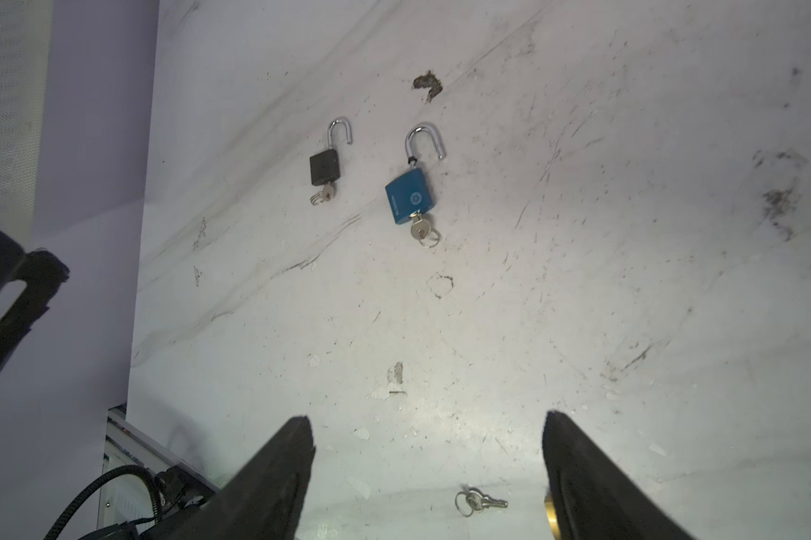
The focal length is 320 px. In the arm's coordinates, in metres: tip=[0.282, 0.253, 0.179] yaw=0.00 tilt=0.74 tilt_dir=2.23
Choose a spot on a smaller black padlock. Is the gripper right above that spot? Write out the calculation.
Smaller black padlock: pixel (325, 161)
Where the gripper would land: (526, 341)
Offset right in the image ≈ -0.191 m
Offset up in the image ≈ 0.159 m
Image right, in the arm's axes = (cos(yaw), sin(yaw)) = (cos(0.00), sin(0.00)) = (1.000, 0.000)
Image up, in the arm's axes = (-sin(yaw), cos(yaw)) = (0.000, 1.000)
Move = offset right × image right + offset up × image up = -0.191 × (1.000, 0.000) + 0.159 × (0.000, 1.000) = (-0.191, 0.159) m
New position = tip + move = (0.282, 0.253) + (-0.191, 0.159) = (0.091, 0.412) m
Length of the move = √((-0.191)² + 0.159²) = 0.249 m
Lined up (within 0.02 m)? 0.249 ≥ 0.02, so no
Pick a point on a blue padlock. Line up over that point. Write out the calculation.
Blue padlock: pixel (409, 196)
Where the gripper would land: (526, 341)
Offset right in the image ≈ -0.090 m
Offset up in the image ≈ 0.111 m
Image right, in the arm's axes = (cos(yaw), sin(yaw)) = (cos(0.00), sin(0.00)) = (1.000, 0.000)
Image up, in the arm's axes = (-sin(yaw), cos(yaw)) = (0.000, 1.000)
Move = offset right × image right + offset up × image up = -0.090 × (1.000, 0.000) + 0.111 × (0.000, 1.000) = (-0.090, 0.111) m
New position = tip + move = (0.282, 0.253) + (-0.090, 0.111) = (0.192, 0.364) m
Length of the move = √((-0.090)² + 0.111²) = 0.143 m
Lined up already (within 0.02 m)? 0.143 ≥ 0.02, so no
